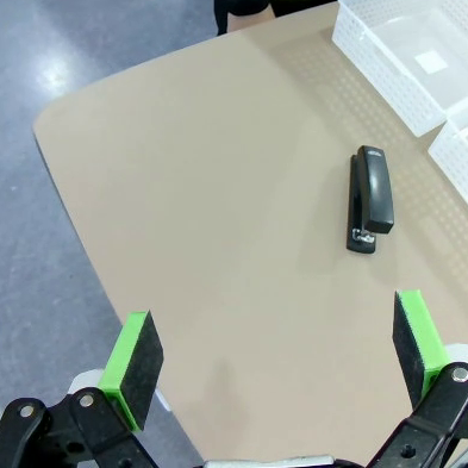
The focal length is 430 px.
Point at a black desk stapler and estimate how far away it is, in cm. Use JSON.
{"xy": [372, 205], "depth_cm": 42.1}
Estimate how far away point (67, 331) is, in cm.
118.6
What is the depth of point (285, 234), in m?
0.457
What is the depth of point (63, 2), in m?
1.806
